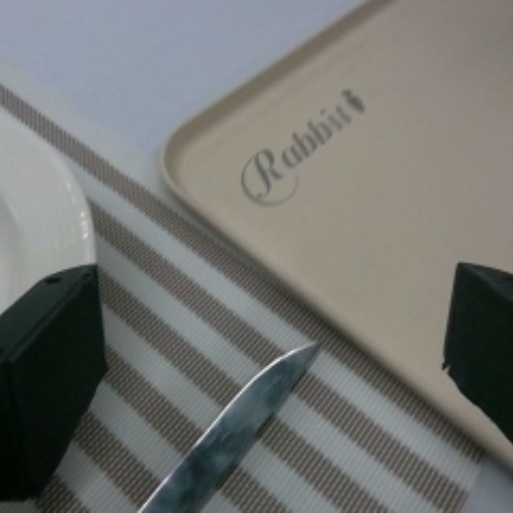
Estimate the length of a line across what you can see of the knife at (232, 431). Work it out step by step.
Physical size ≈ 1.5 cm
Endpoints: (218, 419), (249, 445)
Size in the image = √((249 - 218)² + (445 - 419)²) = 40 px
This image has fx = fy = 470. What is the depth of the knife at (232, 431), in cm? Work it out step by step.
Depth = focal length × physical size / size in the image = 470 × 1.5 / 40 = 17.6 cm
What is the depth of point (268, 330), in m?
0.196
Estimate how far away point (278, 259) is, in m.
0.214
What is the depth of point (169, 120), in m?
0.267
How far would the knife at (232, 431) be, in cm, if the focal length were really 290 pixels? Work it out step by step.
Depth = focal length × physical size / size in the image = 290 × 1.5 / 40 = 10.9 cm
